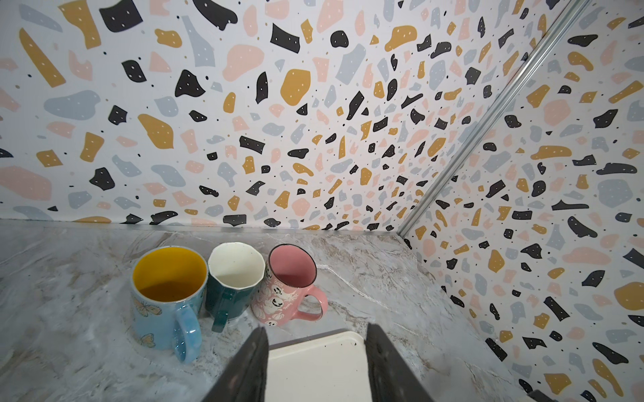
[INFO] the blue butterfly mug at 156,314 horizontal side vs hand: Left
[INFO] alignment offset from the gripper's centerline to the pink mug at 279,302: 2 inches to the left, 8 inches down
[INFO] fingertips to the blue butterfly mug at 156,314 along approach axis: 5 inches
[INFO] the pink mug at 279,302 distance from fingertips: 12 inches
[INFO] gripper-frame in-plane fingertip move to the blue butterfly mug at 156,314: 7 inches to the left, 5 inches down
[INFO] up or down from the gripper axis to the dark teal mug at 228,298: Down
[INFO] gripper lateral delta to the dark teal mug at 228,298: 5 inches to the left
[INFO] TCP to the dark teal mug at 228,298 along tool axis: 7 inches
